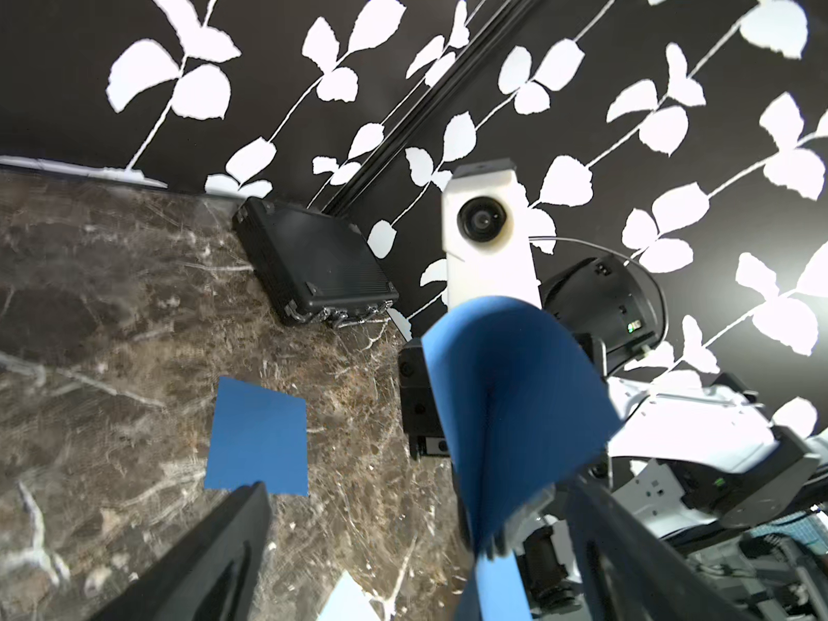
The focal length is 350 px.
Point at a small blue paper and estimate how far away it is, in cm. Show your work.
Position in the image: (259, 419)
Endpoints: (212, 432), (306, 439)
Apparent size = sqrt((306 - 212)**2 + (439 - 432)**2) = 94 px
Physical size ~ 11.1 cm
Depth = focal length * physical size / apparent size = 350 * 11.1 / 94 = 41.3 cm
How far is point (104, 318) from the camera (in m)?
0.347
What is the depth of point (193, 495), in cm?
32.0
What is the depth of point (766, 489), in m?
0.298
